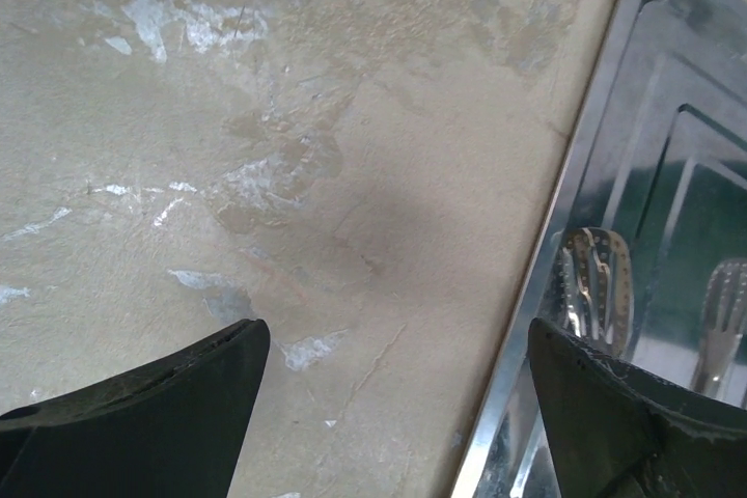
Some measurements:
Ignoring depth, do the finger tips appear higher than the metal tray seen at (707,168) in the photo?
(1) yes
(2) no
(2) no
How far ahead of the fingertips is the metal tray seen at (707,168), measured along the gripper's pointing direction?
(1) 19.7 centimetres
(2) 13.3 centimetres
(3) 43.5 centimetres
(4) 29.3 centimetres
(2) 13.3 centimetres
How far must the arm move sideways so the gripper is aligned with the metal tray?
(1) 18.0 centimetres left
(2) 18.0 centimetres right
(2) 18.0 centimetres right
